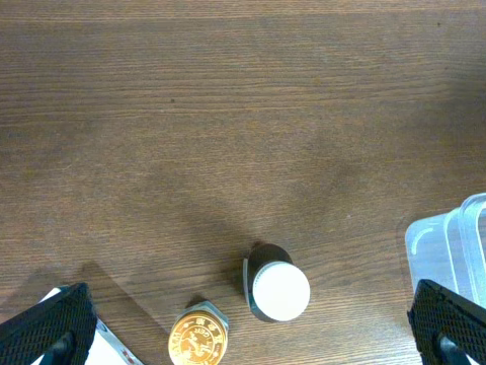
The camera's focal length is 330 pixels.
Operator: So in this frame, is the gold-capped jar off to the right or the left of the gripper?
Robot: left
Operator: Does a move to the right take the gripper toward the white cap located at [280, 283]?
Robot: Yep
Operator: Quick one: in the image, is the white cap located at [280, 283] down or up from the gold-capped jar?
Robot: up
